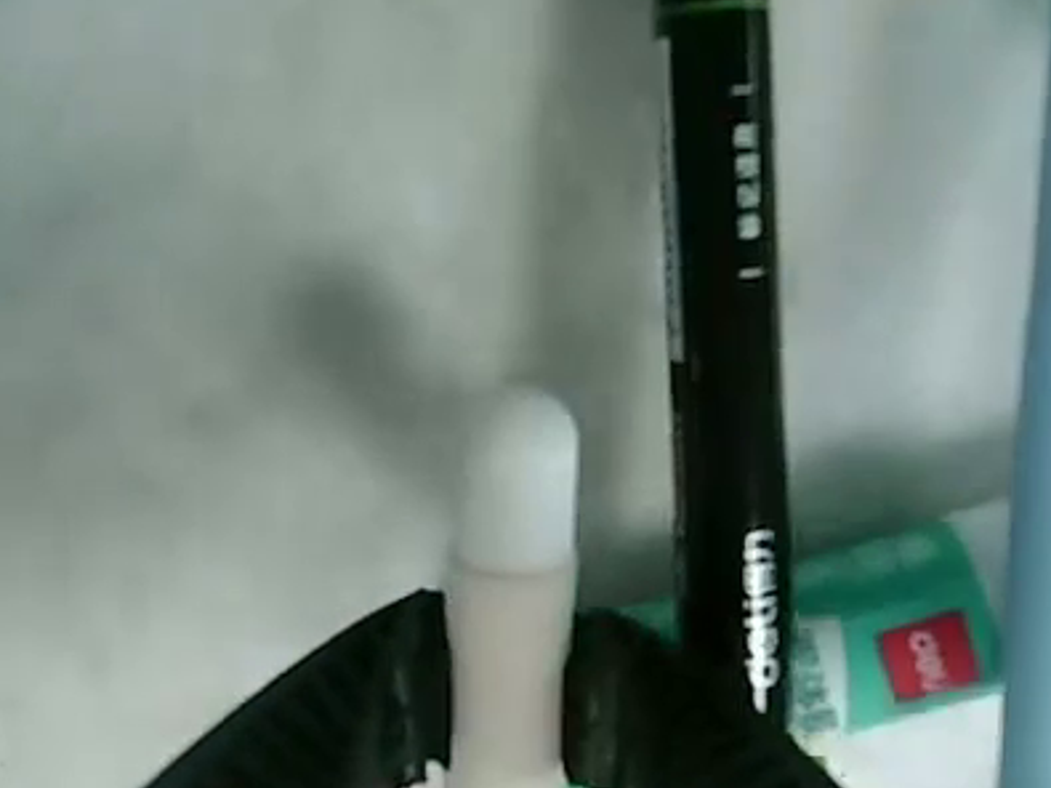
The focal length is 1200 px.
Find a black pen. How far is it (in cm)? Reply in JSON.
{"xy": [725, 318], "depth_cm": 11.8}
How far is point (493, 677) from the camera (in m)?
0.13
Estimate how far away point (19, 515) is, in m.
0.14
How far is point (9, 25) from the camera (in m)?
0.12
